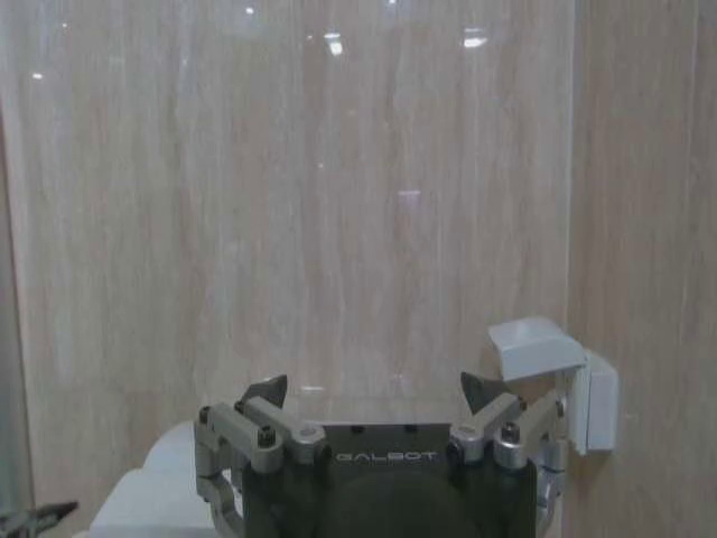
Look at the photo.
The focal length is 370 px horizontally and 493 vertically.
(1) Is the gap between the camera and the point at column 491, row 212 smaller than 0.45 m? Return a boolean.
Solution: False
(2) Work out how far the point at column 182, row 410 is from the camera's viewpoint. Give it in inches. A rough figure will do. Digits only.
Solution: 28
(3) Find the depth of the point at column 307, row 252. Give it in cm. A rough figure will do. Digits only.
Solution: 66
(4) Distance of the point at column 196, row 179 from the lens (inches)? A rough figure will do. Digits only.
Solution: 27
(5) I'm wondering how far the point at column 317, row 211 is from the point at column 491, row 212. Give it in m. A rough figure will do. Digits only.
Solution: 0.31
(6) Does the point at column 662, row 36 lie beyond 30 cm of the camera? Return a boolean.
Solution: True
